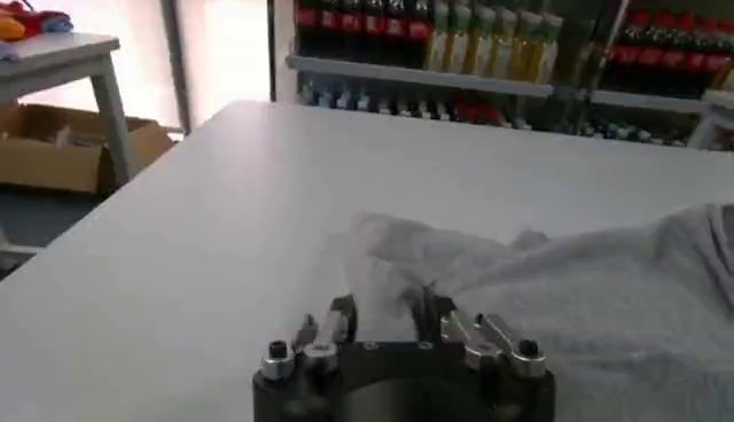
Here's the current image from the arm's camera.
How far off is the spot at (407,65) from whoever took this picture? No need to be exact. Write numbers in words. four feet
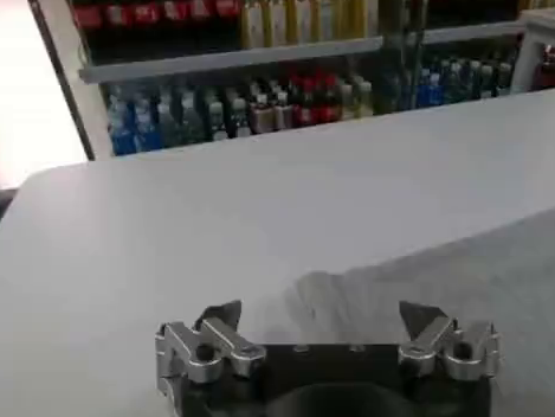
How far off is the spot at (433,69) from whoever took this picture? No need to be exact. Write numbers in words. five feet
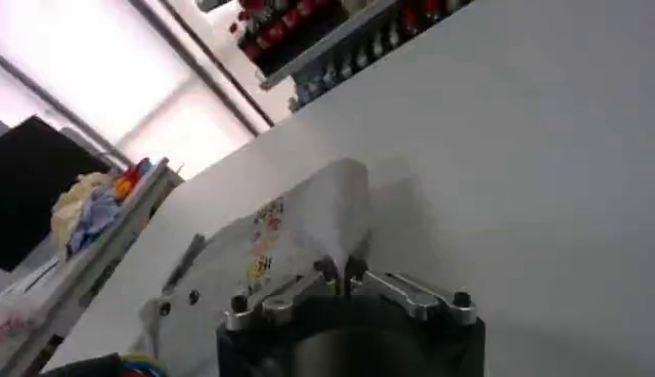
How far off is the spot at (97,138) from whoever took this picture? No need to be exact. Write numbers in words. nine feet
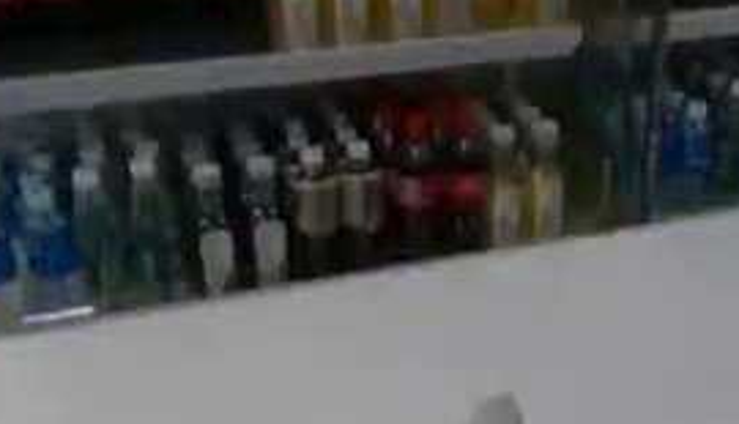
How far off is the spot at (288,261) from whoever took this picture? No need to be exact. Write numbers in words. four feet
